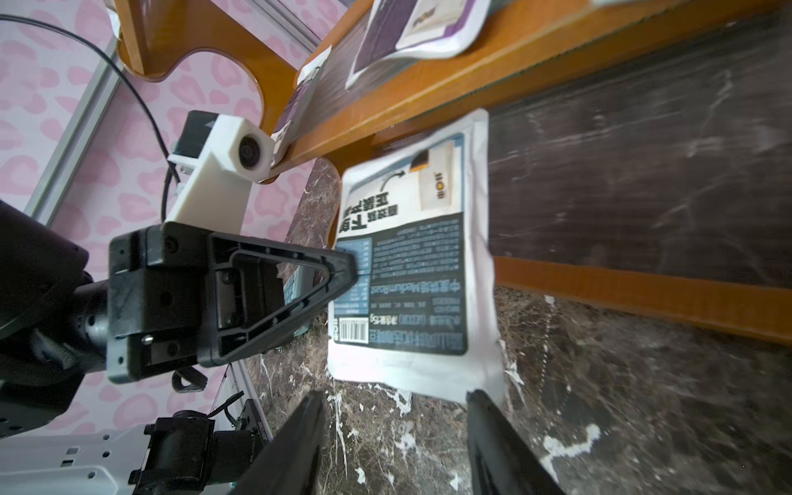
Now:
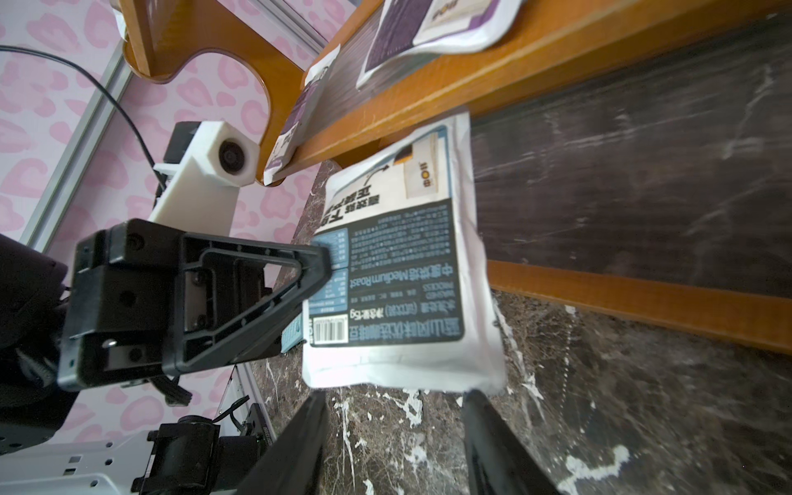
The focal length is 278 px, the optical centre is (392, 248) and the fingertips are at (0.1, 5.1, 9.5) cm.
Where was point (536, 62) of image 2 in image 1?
[501, 68]
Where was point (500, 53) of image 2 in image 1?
[471, 60]
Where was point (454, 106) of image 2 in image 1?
[433, 107]
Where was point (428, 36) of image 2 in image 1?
[409, 42]
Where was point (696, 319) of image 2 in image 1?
[661, 305]
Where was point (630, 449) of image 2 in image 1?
[601, 426]
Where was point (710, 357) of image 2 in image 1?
[672, 340]
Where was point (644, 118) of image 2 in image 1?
[619, 118]
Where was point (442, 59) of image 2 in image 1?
[422, 63]
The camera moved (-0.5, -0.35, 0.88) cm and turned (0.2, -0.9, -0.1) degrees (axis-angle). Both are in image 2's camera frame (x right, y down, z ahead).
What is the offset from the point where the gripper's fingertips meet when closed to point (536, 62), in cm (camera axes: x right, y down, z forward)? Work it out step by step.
Match in image 1: (501, 68)
Lens distortion: small
Without the rotation = (501, 68) rotated by (-0.2, 0.9, 0.1) degrees = (506, 68)
Parallax in x = 506 − 536 = -30 px
Pixels from centre = 506 − 392 = 114 px
Depth = (focal length × move right − pixels from centre × move ahead) ÷ parallax = (278 × (-0.5) − 114 × 0.88) ÷ (-30) = (-139 − 100.32) ÷ (-30) = -239.32 ÷ (-30) = 8.0 cm
Right of the camera ≈ 4.1 cm
Down from the camera ≈ -5.0 cm
Offset = (right, down, depth) − fingertips = (4.1, -5.0, 8.0) − (0.1, 5.1, 9.5) = (4.0, -10.1, -1.5) cm
Between the fingers? no
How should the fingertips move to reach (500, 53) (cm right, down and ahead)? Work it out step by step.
Match in image 1: (471, 60)
Lens distortion: small
Without the rotation = (471, 60) rotated by (-0.2, 0.9, 0.1) degrees = (476, 61)
Parallax in x = 476 − 500 = -24 px
Pixels from centre = 476 − 392 = 84 px
Depth = (focal length × move right − pixels from centre × move ahead) ÷ parallax = (278 × (-0.5) − 84 × 0.88) ÷ (-24) = (-139 − 73.92) ÷ (-24) = -212.92 ÷ (-24) = 8.9 cm
Right of the camera ≈ 3.5 cm
Down from the camera ≈ -5.8 cm
Offset = (right, down, depth) − fingertips = (3.5, -5.8, 8.9) − (0.1, 5.1, 9.5) = (3.4, -10.9, -0.6) cm
Between the fingers? no
